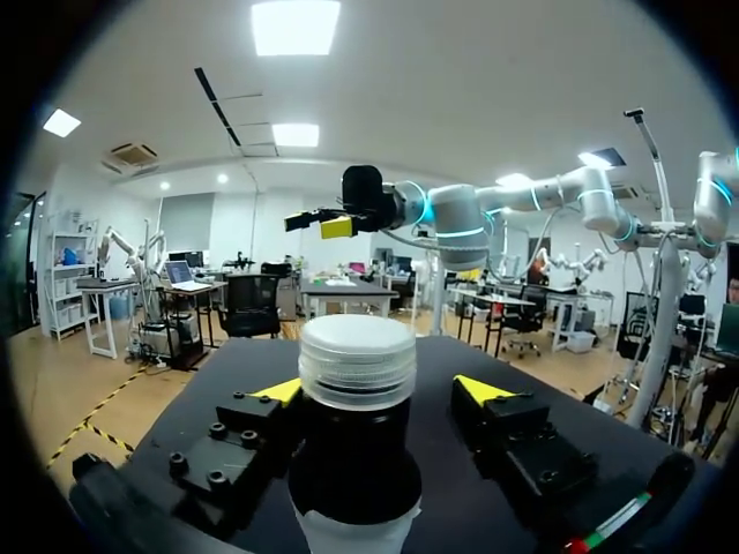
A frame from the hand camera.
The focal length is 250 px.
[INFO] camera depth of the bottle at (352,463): 0.07 metres
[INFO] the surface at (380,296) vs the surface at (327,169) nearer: The surface at (380,296)
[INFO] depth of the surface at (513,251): 4.72 metres
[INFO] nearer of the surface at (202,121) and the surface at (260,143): The surface at (202,121)
